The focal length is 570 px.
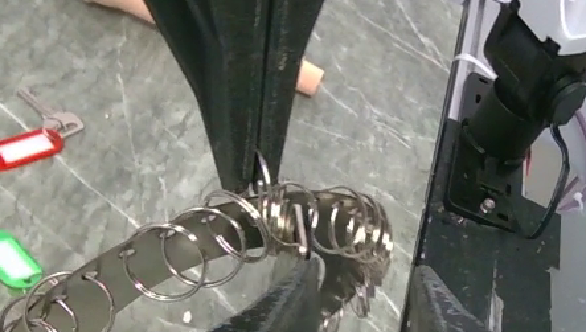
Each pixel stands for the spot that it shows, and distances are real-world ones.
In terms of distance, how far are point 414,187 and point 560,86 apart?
0.143m

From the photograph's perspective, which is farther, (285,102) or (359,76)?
(359,76)

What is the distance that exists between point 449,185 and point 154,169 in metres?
0.236

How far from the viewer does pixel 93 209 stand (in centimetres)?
39.7

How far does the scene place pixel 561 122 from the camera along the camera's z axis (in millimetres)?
445

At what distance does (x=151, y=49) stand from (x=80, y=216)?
0.176 m

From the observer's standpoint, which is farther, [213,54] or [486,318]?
[486,318]

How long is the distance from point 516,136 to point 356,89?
15.6 centimetres

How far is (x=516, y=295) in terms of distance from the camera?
42.4 centimetres

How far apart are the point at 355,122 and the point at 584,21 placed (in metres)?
0.209

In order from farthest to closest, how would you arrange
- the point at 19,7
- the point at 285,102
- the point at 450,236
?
the point at 19,7 → the point at 450,236 → the point at 285,102

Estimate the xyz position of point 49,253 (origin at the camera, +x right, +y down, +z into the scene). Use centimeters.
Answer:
(-14.5, 5.4, 37.1)

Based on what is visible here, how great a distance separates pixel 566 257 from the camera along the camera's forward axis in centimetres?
46.5

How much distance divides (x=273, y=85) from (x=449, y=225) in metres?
0.348

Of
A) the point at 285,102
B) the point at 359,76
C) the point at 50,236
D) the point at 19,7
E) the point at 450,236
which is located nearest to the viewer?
the point at 285,102

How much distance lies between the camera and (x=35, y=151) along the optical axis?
412 millimetres

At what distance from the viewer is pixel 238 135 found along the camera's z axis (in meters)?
0.149

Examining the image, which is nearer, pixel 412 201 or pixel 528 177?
pixel 412 201

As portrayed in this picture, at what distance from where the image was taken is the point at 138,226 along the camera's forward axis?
15.60 inches

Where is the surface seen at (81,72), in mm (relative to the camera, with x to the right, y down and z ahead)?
(-159, -71, 476)

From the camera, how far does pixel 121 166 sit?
1.397 feet

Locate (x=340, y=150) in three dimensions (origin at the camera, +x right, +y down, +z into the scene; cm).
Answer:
(4.2, -1.3, 48.9)

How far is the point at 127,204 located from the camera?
0.406m
